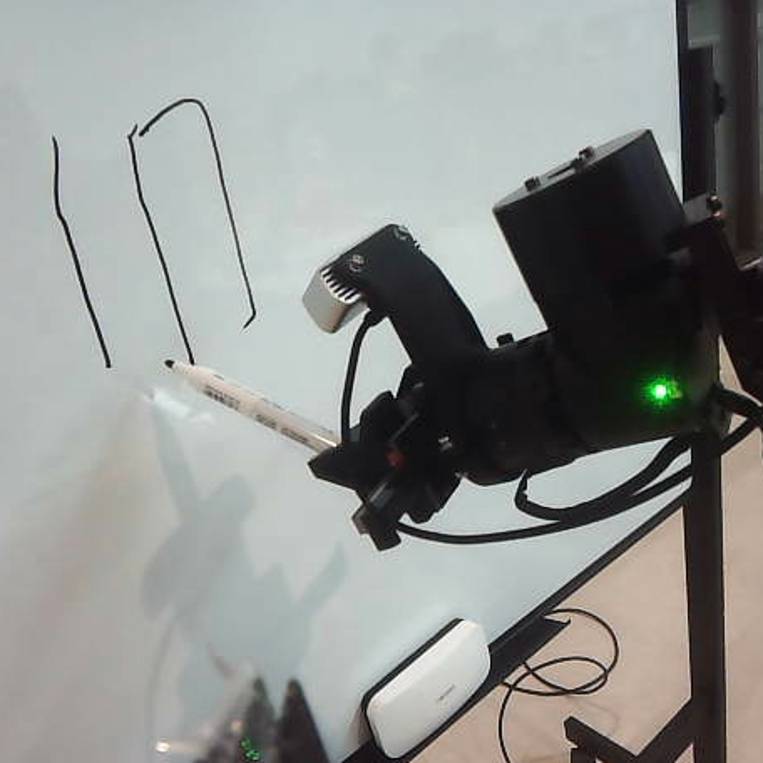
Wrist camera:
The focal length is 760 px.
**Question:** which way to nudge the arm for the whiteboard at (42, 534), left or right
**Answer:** left

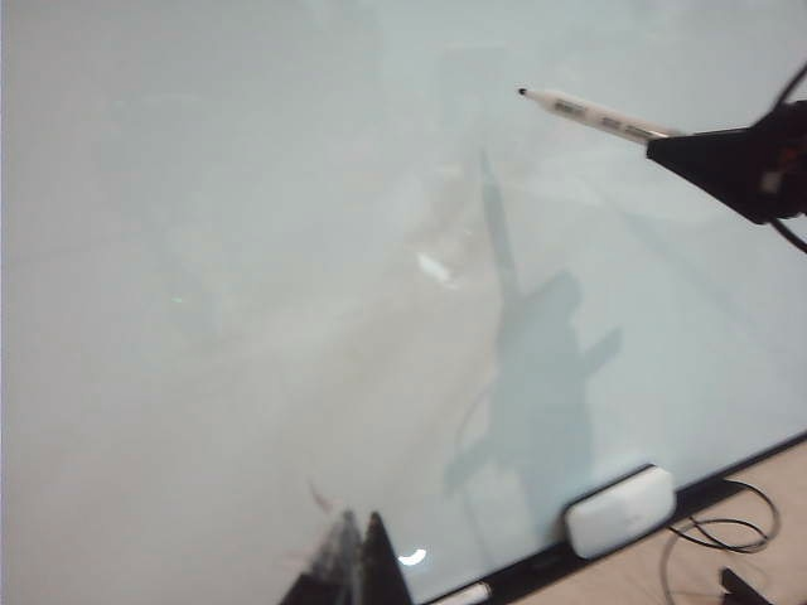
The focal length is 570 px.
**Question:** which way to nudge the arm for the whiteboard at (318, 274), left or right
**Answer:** left

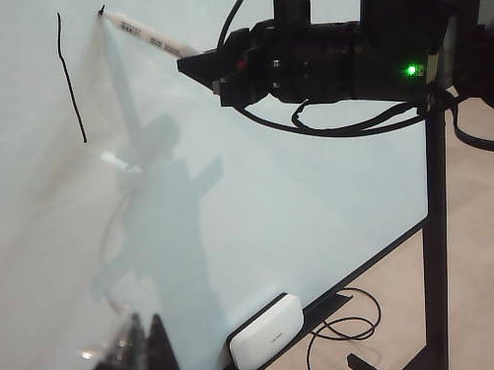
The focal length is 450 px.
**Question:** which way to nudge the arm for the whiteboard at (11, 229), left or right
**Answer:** left

